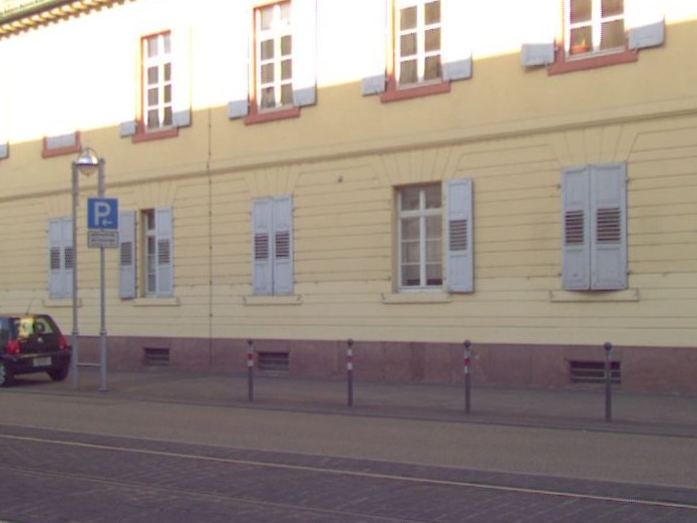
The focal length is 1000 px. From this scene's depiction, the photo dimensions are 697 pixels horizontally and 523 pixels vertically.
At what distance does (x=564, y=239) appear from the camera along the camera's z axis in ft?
56.5

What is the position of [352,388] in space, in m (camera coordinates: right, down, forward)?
(0.05, 2.26, 18.19)

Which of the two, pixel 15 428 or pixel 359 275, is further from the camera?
pixel 359 275

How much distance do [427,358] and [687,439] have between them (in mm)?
7363

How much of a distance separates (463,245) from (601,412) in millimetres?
4943

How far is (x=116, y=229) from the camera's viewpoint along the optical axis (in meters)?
18.8

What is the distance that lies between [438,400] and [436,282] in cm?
525

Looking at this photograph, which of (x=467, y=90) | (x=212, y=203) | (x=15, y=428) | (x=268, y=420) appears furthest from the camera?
(x=212, y=203)

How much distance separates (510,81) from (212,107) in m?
7.25

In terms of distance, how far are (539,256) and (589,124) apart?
229cm

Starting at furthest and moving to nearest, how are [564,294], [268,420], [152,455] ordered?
1. [564,294]
2. [268,420]
3. [152,455]

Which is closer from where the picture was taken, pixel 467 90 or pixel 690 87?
pixel 690 87

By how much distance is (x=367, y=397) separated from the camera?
1685 cm

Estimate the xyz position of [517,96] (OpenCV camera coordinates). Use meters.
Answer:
(2.93, -2.77, 17.79)

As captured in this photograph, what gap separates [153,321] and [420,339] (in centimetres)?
725

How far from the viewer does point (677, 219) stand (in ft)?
52.9

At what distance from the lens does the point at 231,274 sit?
21649 millimetres

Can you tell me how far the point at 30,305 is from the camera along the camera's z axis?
25.7 m

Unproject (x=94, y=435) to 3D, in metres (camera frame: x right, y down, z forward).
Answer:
(-3.20, 2.12, 12.35)

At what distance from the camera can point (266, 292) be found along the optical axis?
20995 mm

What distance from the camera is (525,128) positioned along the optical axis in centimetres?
1761

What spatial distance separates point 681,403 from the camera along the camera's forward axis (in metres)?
14.9

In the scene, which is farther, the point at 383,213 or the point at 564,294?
the point at 383,213
